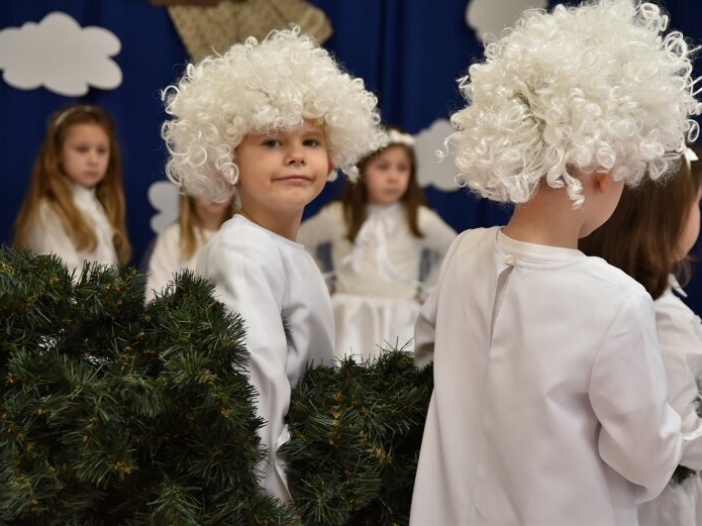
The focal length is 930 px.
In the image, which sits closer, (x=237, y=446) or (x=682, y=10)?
(x=237, y=446)

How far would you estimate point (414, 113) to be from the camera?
5326mm

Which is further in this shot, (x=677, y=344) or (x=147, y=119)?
(x=147, y=119)

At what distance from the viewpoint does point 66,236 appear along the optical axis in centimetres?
444

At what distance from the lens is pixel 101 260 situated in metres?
4.53

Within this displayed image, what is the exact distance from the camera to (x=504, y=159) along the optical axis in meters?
1.60

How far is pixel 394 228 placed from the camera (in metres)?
4.81

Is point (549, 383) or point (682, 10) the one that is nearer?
point (549, 383)

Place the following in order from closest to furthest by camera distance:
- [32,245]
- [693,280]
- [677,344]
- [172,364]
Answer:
[172,364]
[677,344]
[32,245]
[693,280]

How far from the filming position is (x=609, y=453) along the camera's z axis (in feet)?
5.22

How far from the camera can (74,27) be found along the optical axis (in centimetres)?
498

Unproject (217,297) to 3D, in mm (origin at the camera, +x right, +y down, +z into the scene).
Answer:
(-266, 68, 1852)

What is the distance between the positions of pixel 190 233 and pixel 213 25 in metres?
1.22

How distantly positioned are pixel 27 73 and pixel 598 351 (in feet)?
13.8

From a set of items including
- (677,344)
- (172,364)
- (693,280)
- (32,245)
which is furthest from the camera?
(693,280)

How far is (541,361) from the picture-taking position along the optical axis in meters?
1.60

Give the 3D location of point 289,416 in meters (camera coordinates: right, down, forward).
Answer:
(-0.12, 0.30, 1.83)

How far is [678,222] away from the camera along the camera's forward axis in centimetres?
212

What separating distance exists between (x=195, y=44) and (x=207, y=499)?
150 inches

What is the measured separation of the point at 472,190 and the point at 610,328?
1.44 ft

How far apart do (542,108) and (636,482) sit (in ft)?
2.18

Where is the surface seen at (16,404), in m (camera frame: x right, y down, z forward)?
(-0.55, 0.23, 1.53)

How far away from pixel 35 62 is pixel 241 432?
393 centimetres
